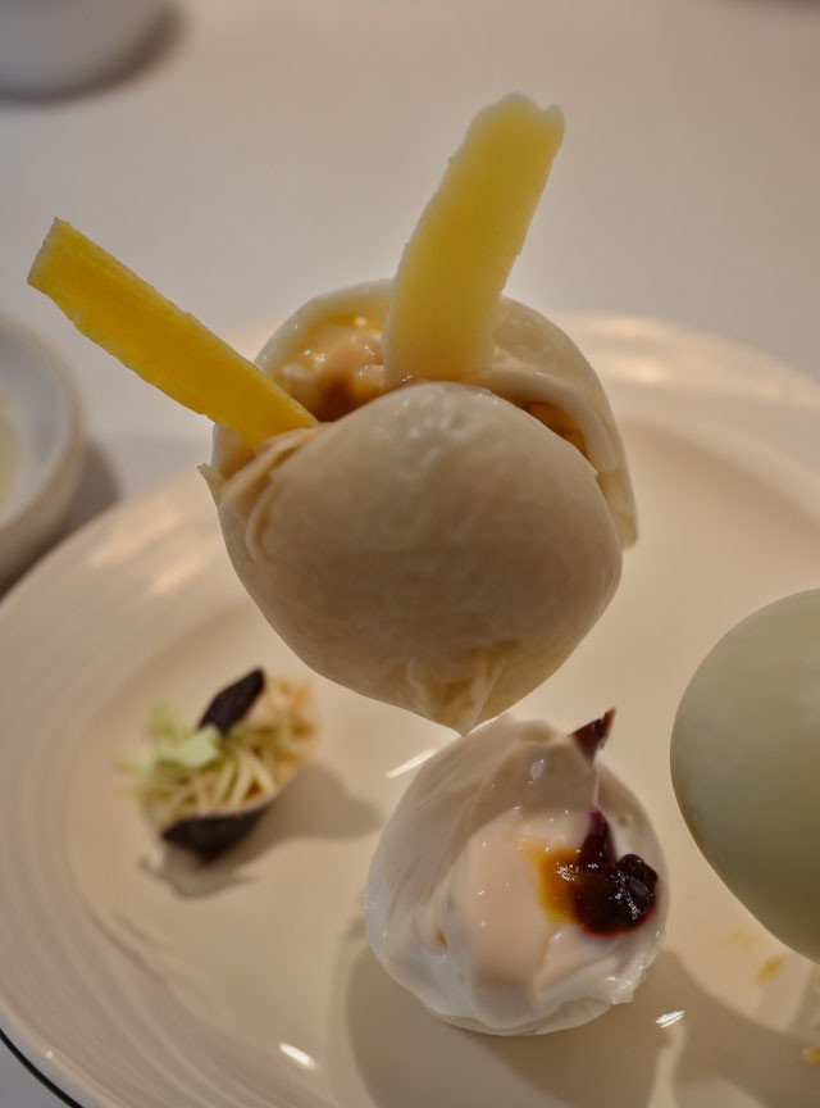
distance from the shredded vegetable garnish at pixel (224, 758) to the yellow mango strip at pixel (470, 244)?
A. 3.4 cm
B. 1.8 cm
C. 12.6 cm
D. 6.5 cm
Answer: C.
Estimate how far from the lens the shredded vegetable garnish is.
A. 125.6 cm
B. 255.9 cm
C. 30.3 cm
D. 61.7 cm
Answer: C.
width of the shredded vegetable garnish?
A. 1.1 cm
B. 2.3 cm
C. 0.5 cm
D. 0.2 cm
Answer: B.
